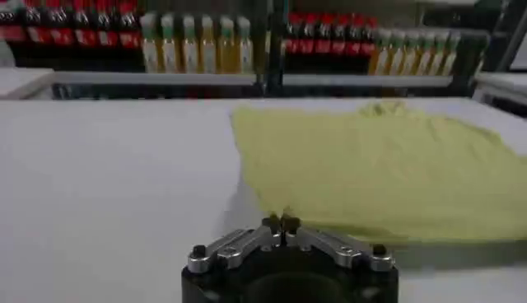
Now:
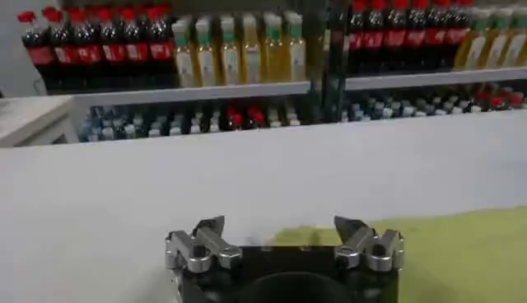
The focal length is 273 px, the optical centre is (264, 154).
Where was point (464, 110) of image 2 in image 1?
hidden
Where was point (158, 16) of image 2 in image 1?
[127, 9]
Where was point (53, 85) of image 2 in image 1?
[25, 62]
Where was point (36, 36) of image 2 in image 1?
[11, 16]
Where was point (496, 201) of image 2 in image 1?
[335, 137]
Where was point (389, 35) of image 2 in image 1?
[318, 44]
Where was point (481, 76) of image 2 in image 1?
[386, 81]
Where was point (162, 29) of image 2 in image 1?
[131, 20]
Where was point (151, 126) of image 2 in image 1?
hidden
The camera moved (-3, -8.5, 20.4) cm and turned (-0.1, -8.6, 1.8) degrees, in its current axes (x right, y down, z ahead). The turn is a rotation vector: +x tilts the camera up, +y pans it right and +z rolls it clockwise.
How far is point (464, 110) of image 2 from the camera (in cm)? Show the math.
Same point in image 1: hidden, so can't triangulate
Estimated depth ≈ 105.9 cm
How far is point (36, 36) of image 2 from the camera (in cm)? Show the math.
Same point in image 1: (11, 16)
Lens distortion: small
Corrected for the turn = (11, 16) rotated by (0.1, 8.6, -1.8) degrees = (75, 38)
Parallax in x = 75 - 36 = 39 px
Pixels from centre = 75 - 264 = -189 px
Depth = (focal length * move right - pixels from centre * move ahead) / parallax = (273 * (-3) - (-189) * 20.4) / 39 = (-819 - (-3855.6)) / 39 = 3036.6 / 39 = 77.9 cm
